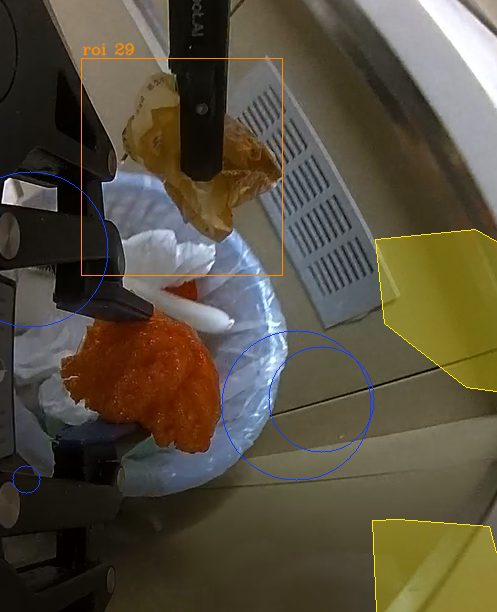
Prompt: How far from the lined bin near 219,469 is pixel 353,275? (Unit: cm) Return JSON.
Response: {"value_cm": 18.0}

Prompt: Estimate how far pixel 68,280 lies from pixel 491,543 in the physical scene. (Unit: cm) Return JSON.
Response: {"value_cm": 14.8}

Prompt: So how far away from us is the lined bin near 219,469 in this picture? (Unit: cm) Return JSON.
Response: {"value_cm": 30.9}

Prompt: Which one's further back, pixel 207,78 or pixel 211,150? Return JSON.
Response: {"value": "pixel 211,150"}

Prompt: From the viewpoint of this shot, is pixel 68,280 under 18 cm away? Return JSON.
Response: {"value": true}

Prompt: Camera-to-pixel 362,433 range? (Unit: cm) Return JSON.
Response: {"value_cm": 38.9}

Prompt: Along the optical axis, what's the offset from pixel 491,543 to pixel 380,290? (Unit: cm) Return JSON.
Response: {"value_cm": 22.0}

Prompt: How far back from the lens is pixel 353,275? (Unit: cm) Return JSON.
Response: {"value_cm": 35.5}

